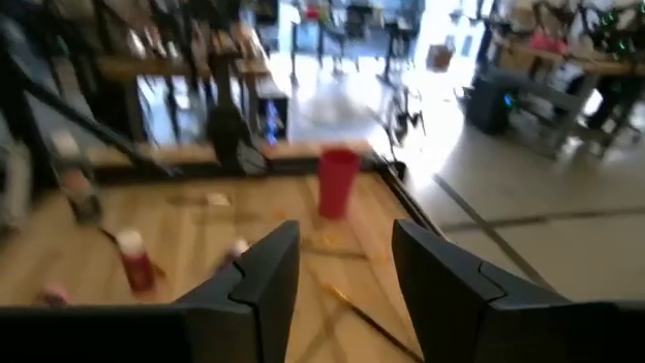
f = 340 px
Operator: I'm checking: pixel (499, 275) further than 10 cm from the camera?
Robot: Nope
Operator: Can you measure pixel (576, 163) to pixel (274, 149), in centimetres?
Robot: 312.6 cm
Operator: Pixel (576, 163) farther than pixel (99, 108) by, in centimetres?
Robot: 129.9 cm
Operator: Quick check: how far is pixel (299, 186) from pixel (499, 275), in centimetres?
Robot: 70.2 cm
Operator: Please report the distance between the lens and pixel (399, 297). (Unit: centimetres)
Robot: 52.0 cm
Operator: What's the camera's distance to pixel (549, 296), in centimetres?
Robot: 6.1 cm
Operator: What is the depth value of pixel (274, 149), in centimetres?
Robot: 90.3 cm
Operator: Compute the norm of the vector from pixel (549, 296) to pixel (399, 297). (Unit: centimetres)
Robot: 49.1 cm
